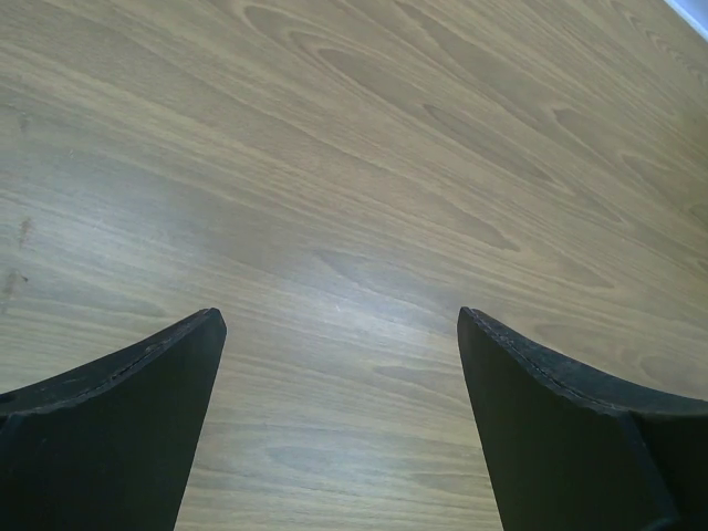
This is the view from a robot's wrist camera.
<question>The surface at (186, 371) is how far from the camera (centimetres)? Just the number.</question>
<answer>11.9</answer>
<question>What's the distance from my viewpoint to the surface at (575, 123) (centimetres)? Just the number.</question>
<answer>43.8</answer>
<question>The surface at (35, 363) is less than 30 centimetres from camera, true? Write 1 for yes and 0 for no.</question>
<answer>1</answer>
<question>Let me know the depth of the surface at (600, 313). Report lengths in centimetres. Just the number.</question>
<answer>43.0</answer>
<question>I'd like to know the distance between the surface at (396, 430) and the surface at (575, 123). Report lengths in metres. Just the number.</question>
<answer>0.352</answer>
